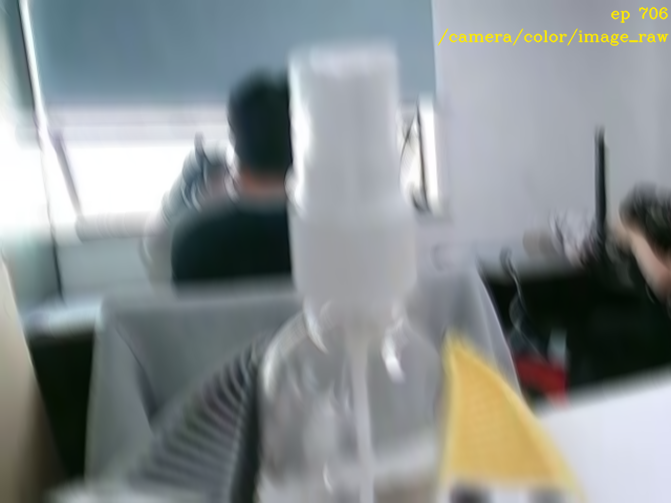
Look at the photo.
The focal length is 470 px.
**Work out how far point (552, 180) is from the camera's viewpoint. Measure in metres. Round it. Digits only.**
2.7

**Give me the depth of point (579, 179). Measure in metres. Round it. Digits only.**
2.8

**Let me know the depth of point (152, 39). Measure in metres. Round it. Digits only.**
2.2

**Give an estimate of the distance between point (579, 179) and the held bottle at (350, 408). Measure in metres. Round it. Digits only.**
3.0

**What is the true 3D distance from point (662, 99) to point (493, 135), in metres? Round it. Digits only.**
1.1

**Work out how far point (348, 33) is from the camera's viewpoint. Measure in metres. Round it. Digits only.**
2.4

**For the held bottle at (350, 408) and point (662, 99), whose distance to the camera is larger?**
point (662, 99)

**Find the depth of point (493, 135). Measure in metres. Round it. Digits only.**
2.7

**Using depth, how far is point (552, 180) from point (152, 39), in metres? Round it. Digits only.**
2.2

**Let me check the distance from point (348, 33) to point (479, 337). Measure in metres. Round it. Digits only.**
2.2

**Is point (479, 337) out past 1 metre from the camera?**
No

